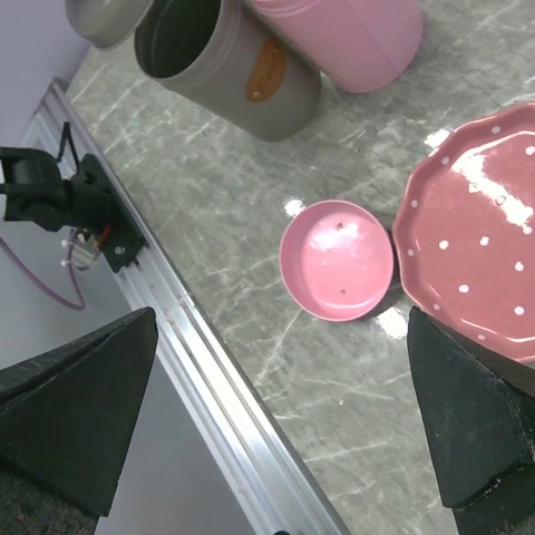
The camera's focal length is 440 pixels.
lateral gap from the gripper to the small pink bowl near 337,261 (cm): right 4.5
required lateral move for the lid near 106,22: left
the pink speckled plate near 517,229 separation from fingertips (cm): 27.0
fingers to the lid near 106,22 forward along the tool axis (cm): 24.7
